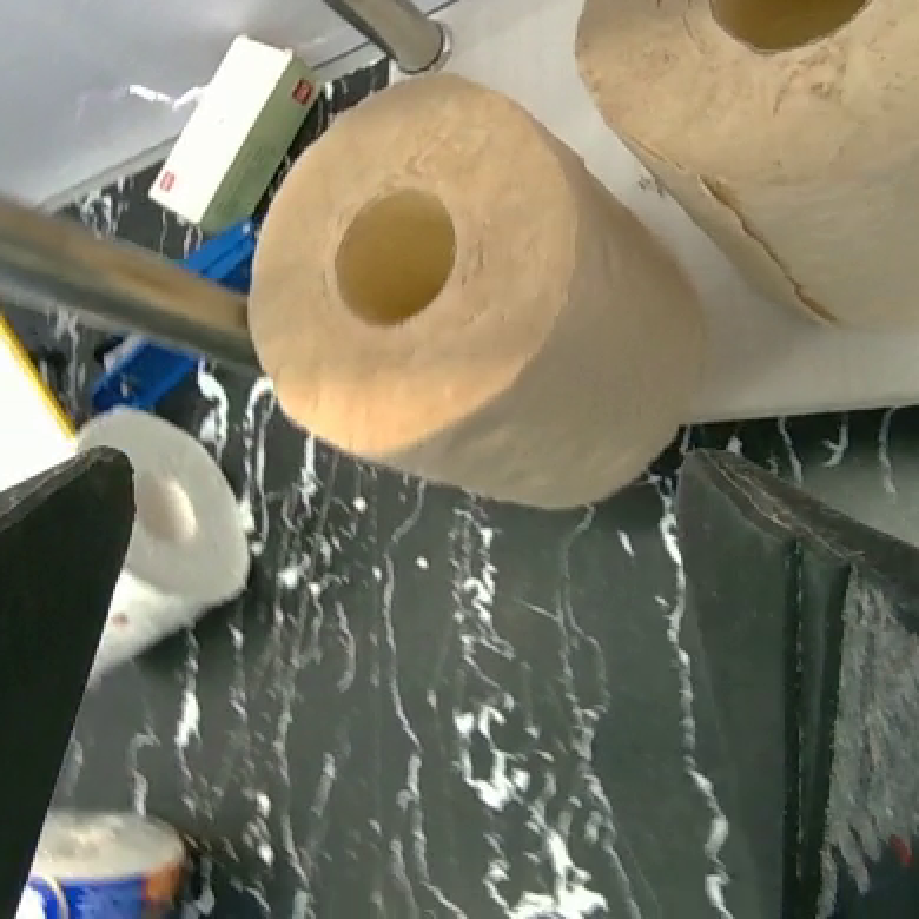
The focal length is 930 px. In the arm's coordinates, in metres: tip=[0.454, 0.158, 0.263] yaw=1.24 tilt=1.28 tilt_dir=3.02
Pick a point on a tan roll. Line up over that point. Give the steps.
Tan roll: at (470, 319)
Spot straight below the gripper: (799, 585)
Error right in the picture: about -0.032 m
Error up in the picture: about 0.057 m
Picture right, in the arm's axes = (cos(yaw), sin(yaw)) = (cos(1.24), sin(1.24)) = (0.325, 0.946)
Picture up, in the arm's axes = (-sin(yaw), cos(yaw)) = (-0.946, 0.325)
Move = error right * picture right + error up * picture up = -0.032 * (0.325, 0.946) + 0.057 * (-0.946, 0.325) = (-0.064, -0.012) m
Goal = tip + move = (0.454, 0.158) + (-0.064, -0.012) = (0.390, 0.146) m
Distance to move = sqrt((-0.064)^2 + (-0.012)^2) = 0.065 m
Lined up already (within 0.02 m)? 0.065 >= 0.02, so no
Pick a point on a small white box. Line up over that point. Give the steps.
Small white box: at (220, 170)
Spot straight below the gripper: (799, 585)
Error right in the picture: about -0.277 m
Error up in the picture: about 0.246 m
Picture right, in the arm's axes = (cos(yaw), sin(yaw)) = (cos(1.24), sin(1.24)) = (0.325, 0.946)
Picture up, in the arm's axes = (-sin(yaw), cos(yaw)) = (-0.946, 0.325)
Move = error right * picture right + error up * picture up = -0.277 * (0.325, 0.946) + 0.246 * (-0.946, 0.325) = (-0.323, -0.182) m
Goal = tip + move = (0.454, 0.158) + (-0.323, -0.182) = (0.131, -0.024) m
Distance to move = sqrt((-0.323)^2 + (-0.182)^2) = 0.371 m
Lined up already (within 0.02 m)? 0.371 >= 0.02, so no
